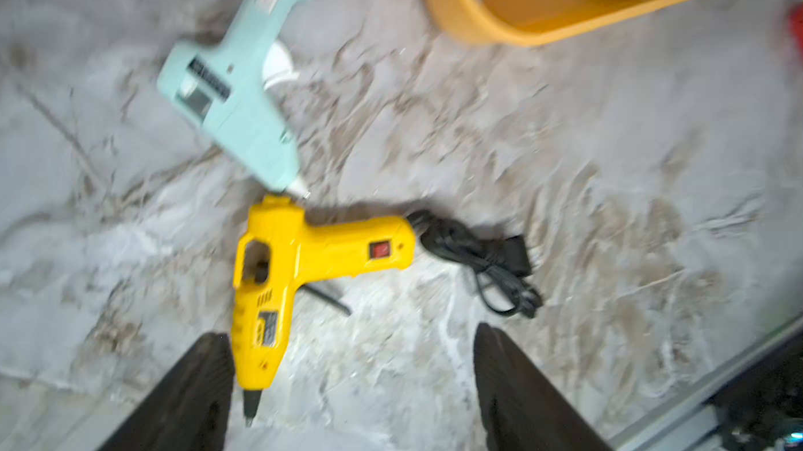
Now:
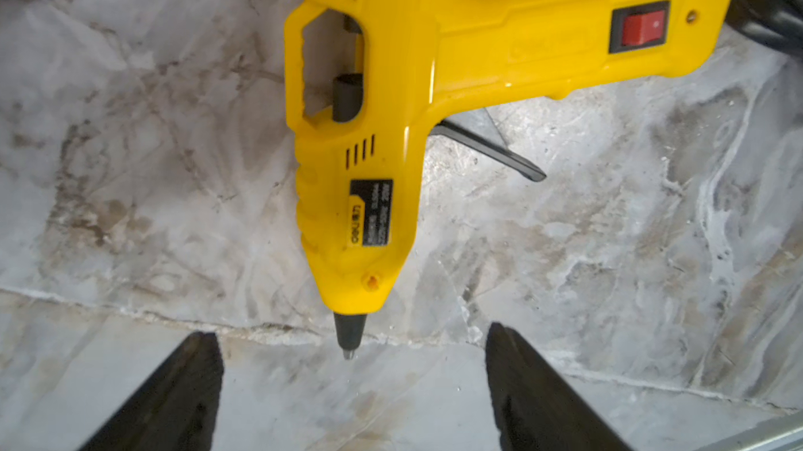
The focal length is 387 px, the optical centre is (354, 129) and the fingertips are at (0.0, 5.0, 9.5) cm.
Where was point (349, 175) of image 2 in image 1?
[258, 309]
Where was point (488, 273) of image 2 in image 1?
[333, 375]
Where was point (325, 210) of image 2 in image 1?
[245, 327]
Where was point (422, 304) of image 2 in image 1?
[295, 396]
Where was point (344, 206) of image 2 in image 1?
[254, 324]
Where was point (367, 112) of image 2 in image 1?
[270, 279]
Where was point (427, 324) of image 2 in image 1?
[298, 410]
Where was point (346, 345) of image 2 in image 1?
[248, 414]
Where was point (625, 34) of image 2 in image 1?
[373, 252]
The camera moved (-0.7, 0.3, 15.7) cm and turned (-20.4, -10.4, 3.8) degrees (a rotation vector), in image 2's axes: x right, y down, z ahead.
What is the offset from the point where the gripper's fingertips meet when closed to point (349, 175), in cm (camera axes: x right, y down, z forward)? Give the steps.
In image 1: (258, 309)
Lens distortion: small, but non-square pixels can throw off triangulation
Depth by eye ≈ 10.2 cm
Right of the camera = (x − centre x) × depth / focal length = (349 − 354) × 10.2 / 387 = -0.1 cm
Down from the camera = (y − centre y) × depth / focal length = (175 − 129) × 10.2 / 387 = 1.2 cm
Offset = (right, down, depth) − fingertips = (-0.1, 1.2, 10.2) − (0.0, 5.0, 9.5) = (-0.1, -3.8, 0.7) cm
Would closing now pinch that exact spot? no
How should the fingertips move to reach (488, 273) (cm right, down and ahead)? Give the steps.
In image 1: (333, 375)
Lens distortion: small
Corrected for the turn = (333, 375) rotated by (20.4, 10.4, -3.8) degrees = (412, 211)
Disparity in x = 412 − 488 = -76 px
Pixels from centre = 412 − 354 = 58 px
Depth = (focal length × move right − pixels from centre × move ahead) / disparity = (387 × (-0.7) − 58 × 15.7) / (-76) = (-270.9 − 910.6) / (-76) = -1181.5 / (-76) = 15.5 cm
Right of the camera ≈ 5.4 cm
Down from the camera ≈ 5.4 cm
Offset = (right, down, depth) − fingertips = (5.4, 5.4, 15.5) − (0.0, 5.0, 9.5) = (5.4, 0.4, 6.0) cm
Would closing now pinch that exact spot? no
